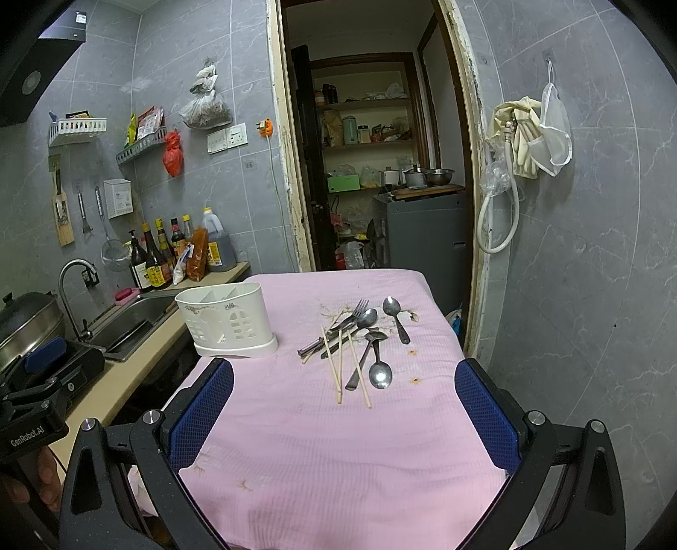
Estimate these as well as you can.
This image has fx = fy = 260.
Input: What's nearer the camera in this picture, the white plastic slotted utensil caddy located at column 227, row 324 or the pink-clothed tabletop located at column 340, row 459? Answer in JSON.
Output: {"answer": "pink-clothed tabletop"}
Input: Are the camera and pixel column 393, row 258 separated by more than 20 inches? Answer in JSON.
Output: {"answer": true}
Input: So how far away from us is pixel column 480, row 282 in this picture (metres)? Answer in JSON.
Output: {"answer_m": 0.981}
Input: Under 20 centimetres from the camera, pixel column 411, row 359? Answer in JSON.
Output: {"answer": false}
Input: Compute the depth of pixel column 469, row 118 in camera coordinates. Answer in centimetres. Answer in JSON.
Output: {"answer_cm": 77.6}
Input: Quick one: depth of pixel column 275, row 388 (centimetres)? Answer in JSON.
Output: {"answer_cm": 37.0}
